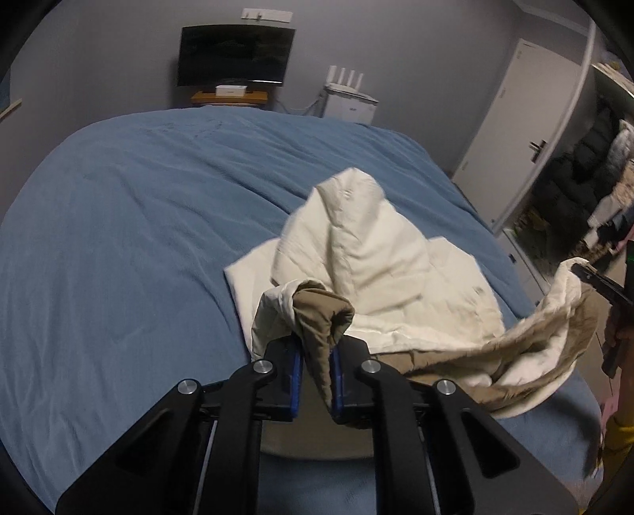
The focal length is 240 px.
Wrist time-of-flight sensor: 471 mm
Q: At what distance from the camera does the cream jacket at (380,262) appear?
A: 342 millimetres
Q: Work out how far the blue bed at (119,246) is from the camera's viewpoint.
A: 320 millimetres
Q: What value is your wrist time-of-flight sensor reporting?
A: My wrist time-of-flight sensor reads 471 mm.
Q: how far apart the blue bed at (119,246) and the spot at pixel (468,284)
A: 684 millimetres
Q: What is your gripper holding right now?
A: I'm holding part of a cream garment with a tan lining.
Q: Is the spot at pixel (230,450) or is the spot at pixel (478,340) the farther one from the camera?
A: the spot at pixel (478,340)
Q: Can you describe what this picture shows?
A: A black gripper holds part of a cream garment with a tan lining over a bed with blue bedding, while another gripper on the right holds the garment too, with a TV, a white door and hanging clothes in the background.
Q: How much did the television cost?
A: I can't tell from a photo.
